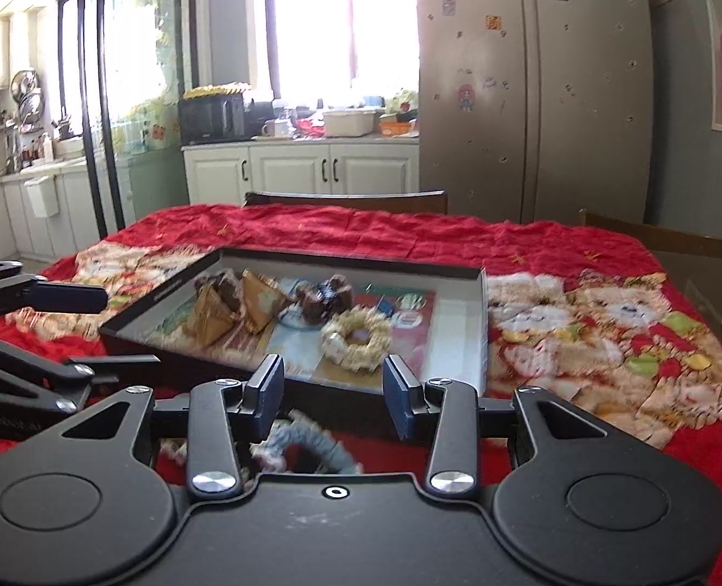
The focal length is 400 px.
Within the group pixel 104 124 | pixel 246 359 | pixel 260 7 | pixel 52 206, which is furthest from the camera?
pixel 52 206

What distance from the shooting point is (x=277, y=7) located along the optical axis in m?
1.991

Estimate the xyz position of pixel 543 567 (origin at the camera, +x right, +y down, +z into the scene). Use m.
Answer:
(0.023, 0.035, 0.038)

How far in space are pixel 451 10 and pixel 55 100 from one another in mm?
3563

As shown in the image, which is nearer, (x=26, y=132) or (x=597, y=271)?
(x=597, y=271)

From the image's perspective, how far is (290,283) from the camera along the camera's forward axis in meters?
0.454

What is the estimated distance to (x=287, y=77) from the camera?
2.177m

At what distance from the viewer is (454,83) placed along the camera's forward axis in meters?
1.251

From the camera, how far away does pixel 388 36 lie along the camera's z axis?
1.916 metres

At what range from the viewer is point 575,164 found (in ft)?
4.111

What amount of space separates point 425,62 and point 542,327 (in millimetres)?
1208

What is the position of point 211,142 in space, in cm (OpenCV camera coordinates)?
(-80.6, -81.1, 199.4)

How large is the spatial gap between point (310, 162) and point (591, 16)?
4.671 feet

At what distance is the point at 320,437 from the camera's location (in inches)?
9.08

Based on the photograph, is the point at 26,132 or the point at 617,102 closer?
the point at 617,102

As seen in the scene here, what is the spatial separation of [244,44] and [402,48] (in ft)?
3.136

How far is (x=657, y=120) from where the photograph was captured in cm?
113.0

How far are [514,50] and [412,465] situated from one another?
54.80 inches

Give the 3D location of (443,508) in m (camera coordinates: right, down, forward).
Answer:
(0.012, 0.031, 0.052)

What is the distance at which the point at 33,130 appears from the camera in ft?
8.643

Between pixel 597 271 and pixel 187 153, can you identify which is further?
pixel 187 153

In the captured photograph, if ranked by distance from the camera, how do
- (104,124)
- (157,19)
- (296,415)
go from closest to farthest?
1. (296,415)
2. (104,124)
3. (157,19)

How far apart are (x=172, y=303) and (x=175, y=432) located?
35.1 centimetres
